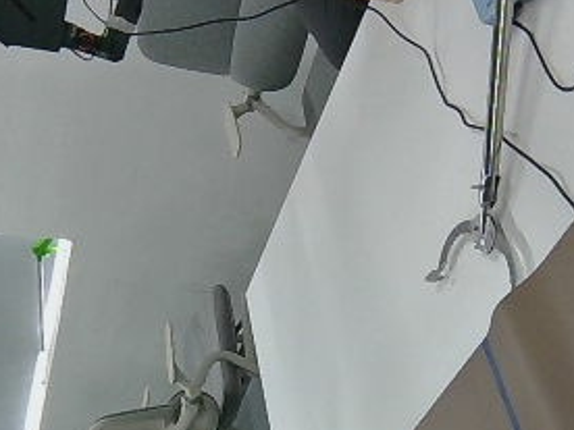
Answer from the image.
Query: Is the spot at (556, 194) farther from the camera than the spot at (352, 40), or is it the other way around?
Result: spot at (352, 40)
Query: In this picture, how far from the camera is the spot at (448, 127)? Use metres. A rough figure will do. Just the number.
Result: 1.2
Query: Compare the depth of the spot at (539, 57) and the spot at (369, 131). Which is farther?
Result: spot at (369, 131)
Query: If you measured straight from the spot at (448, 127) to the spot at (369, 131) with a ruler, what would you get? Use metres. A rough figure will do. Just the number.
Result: 0.2
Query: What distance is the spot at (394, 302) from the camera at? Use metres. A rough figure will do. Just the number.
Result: 1.3
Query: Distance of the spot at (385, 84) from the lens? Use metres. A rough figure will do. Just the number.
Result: 1.3
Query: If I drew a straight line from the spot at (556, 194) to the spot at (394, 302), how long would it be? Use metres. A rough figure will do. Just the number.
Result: 0.4
